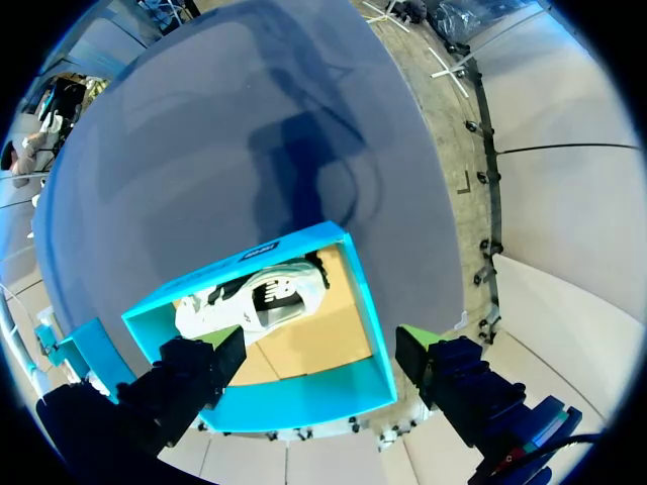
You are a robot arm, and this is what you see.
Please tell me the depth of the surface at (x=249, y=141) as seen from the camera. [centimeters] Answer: The z-distance from the camera to the surface at (x=249, y=141) is 31.3 centimeters.
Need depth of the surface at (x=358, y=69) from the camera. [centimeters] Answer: Seen from the camera, the surface at (x=358, y=69) lies at a depth of 29.3 centimeters.
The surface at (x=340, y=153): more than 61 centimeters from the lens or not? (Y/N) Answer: N
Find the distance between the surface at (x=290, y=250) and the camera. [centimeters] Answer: From the lens, the surface at (x=290, y=250) is about 22.2 centimeters away.
